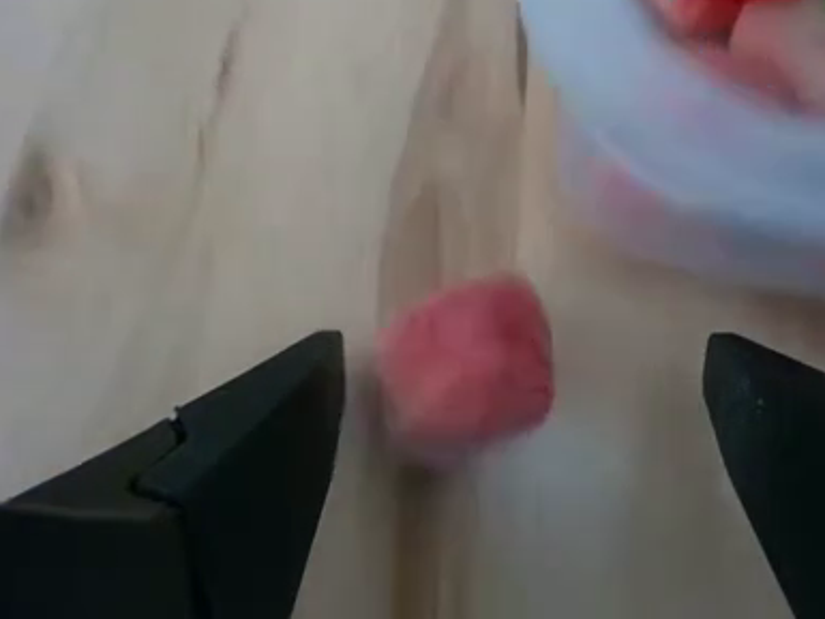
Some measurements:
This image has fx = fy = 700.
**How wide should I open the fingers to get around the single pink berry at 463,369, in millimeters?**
About 26 millimeters.

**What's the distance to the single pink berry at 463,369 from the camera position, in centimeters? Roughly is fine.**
About 9 centimeters.

